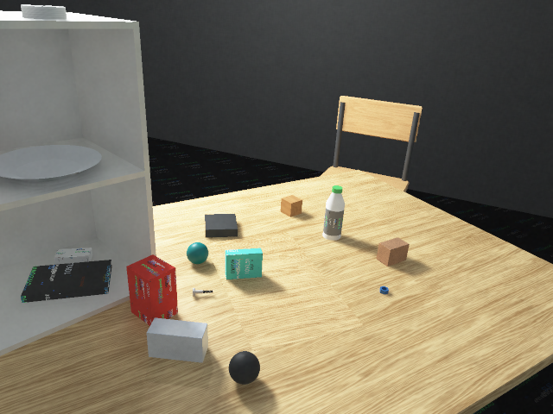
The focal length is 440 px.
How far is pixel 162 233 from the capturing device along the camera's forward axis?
4.209ft

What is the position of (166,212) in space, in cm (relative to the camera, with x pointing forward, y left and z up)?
(140.7, 35.3, -1.8)

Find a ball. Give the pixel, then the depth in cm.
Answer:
[244,367], 76.6 cm

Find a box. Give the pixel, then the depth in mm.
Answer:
[73,255], 1086 mm

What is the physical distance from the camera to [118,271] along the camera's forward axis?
1076 mm

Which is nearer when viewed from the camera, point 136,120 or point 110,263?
point 136,120

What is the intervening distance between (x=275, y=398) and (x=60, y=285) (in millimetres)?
553

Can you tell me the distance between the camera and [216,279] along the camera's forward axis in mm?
1088

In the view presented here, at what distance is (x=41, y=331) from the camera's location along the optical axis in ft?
2.862

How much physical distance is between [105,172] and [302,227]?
0.650 m

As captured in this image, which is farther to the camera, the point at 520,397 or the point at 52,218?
the point at 520,397

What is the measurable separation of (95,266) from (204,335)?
0.395 meters

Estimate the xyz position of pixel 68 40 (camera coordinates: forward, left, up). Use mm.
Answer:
(1000, 473, 379)

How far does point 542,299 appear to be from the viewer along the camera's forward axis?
3.545 ft

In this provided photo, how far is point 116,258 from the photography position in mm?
1127

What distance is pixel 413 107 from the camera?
7.112 ft

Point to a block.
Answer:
[177, 340]

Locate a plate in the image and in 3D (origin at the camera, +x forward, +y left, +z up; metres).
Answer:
(47, 162), at (0.914, 0.476, 0.093)

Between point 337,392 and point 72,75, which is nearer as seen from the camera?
point 337,392

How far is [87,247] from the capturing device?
112.2 cm

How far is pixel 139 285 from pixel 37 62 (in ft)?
1.792
